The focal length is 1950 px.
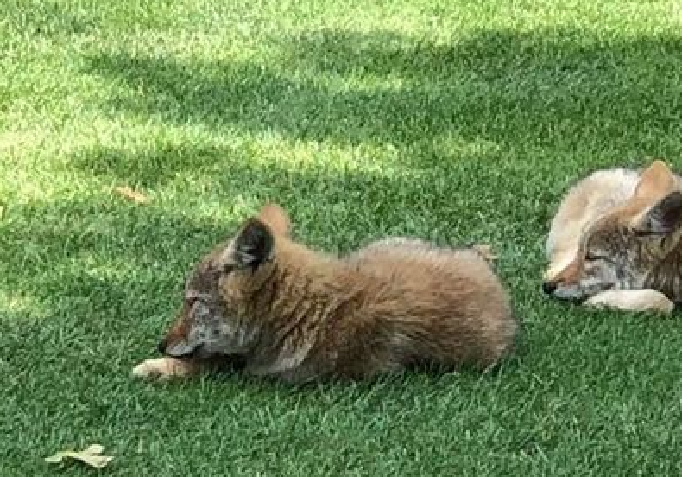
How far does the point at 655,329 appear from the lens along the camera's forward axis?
6.34m

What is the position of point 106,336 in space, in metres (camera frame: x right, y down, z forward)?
(-0.73, 0.30, 6.06)

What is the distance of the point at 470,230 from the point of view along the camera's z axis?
7.41 meters

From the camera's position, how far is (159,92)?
9.12 meters

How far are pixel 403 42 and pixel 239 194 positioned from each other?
2.64 metres

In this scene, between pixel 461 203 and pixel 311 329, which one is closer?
pixel 311 329

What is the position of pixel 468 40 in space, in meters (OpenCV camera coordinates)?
(0.66, -1.02, 10.11)

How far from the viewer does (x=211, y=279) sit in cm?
584

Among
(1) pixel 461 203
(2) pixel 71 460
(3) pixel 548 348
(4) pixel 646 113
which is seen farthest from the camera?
(4) pixel 646 113

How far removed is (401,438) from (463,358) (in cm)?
51

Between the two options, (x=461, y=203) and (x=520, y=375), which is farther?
(x=461, y=203)

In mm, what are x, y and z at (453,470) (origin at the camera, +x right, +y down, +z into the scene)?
(296, 612, 5129)

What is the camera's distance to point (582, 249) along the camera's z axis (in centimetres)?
661

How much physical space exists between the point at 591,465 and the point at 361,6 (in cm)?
586

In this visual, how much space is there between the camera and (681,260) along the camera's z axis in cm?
655

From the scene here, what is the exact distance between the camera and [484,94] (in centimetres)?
922

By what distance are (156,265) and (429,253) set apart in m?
1.13

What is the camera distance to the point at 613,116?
9.00 metres

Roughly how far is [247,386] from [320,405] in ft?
0.91

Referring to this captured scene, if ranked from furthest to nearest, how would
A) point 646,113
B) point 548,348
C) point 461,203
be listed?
point 646,113 → point 461,203 → point 548,348

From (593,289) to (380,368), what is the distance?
1.15m

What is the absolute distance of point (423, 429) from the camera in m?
5.38

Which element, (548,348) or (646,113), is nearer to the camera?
(548,348)
